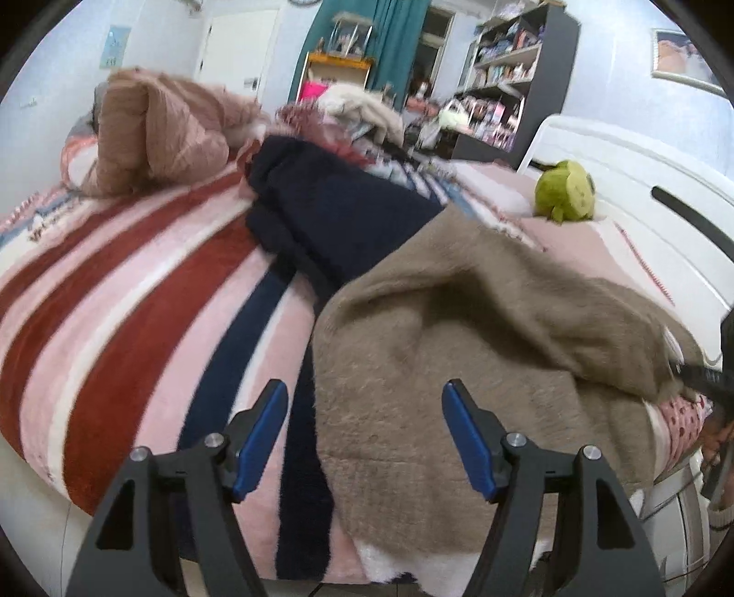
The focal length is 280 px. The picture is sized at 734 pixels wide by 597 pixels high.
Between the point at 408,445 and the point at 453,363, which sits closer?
the point at 408,445

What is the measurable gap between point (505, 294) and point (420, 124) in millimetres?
2653

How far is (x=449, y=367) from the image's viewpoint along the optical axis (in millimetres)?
234

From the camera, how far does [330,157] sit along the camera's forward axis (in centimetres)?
34.8

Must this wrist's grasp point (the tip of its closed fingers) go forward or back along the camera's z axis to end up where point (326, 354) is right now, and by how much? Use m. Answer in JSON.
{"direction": "forward", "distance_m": 0.045}

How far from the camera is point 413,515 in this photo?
11.5 cm

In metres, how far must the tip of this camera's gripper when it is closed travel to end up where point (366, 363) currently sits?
0.04

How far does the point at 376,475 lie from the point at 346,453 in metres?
0.02

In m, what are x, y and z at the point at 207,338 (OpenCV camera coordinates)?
(-0.130, 0.024, 0.204)

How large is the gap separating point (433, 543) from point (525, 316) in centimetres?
22.2

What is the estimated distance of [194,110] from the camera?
1.420 feet

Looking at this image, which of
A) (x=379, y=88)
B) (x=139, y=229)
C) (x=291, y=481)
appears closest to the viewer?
(x=291, y=481)

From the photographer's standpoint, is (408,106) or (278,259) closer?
(278,259)

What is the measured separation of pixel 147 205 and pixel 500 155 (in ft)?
5.40

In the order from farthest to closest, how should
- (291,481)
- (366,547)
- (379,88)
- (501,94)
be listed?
(379,88)
(501,94)
(291,481)
(366,547)

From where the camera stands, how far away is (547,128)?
1071 mm

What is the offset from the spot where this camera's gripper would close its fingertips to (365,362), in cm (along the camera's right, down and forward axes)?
(0.0, -0.2, 4.2)

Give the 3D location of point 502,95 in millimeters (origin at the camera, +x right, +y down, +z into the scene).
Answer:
(1010, -1583, 1447)

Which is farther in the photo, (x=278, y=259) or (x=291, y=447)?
(x=278, y=259)

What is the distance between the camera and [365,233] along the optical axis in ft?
0.93

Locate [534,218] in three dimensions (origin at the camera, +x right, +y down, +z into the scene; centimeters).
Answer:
(54.1, -29.1, 75.3)

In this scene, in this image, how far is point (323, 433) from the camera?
152mm

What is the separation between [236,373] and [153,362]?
7.2 cm

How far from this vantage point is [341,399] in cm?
15.8

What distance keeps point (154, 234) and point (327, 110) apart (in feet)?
5.18

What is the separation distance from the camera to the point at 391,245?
278 millimetres

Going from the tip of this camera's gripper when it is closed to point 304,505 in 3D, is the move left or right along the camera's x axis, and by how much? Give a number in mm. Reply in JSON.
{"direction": "left", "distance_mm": 36}
